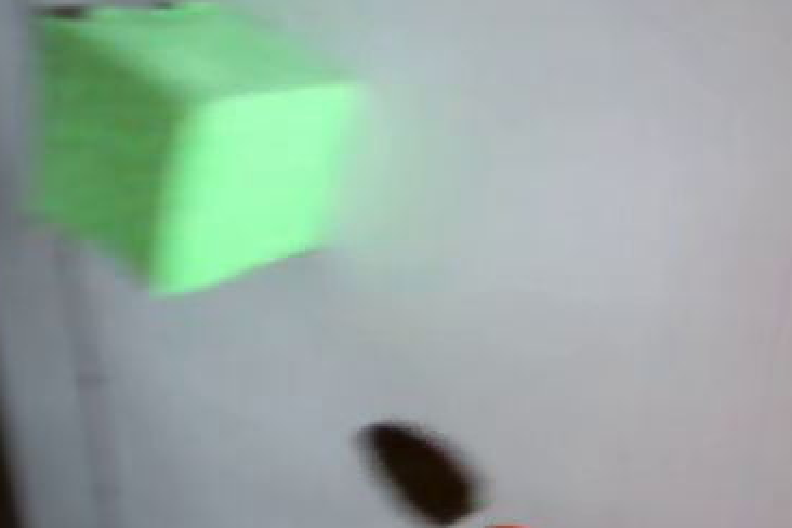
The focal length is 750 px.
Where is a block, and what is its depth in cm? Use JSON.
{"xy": [193, 130], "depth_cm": 9.5}
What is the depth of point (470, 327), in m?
0.120
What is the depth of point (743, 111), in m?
0.087
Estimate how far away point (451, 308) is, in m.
0.121
